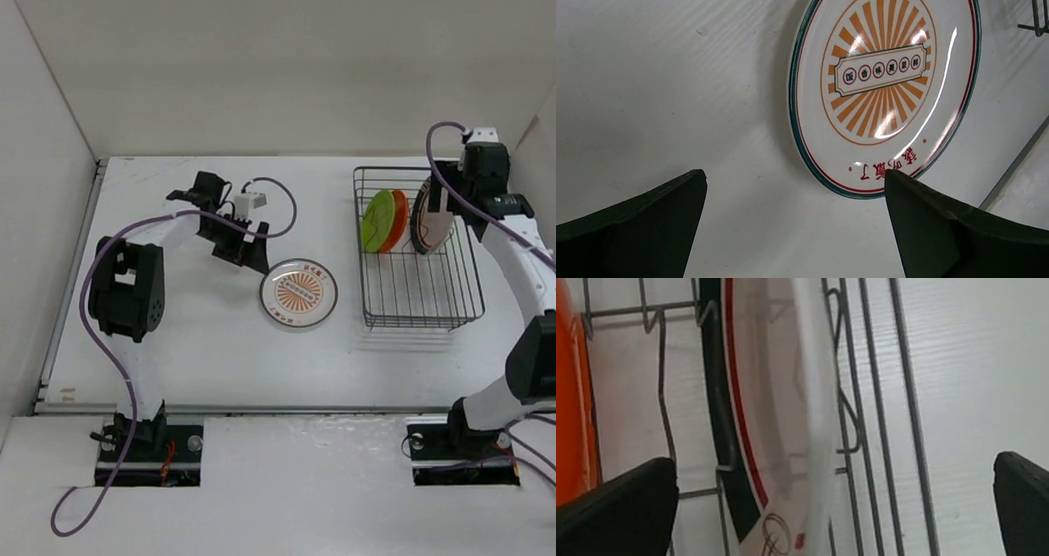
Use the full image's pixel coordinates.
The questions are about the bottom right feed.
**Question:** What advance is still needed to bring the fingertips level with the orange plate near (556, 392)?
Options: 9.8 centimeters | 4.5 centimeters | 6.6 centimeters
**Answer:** 4.5 centimeters

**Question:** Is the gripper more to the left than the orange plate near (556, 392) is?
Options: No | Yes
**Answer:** No

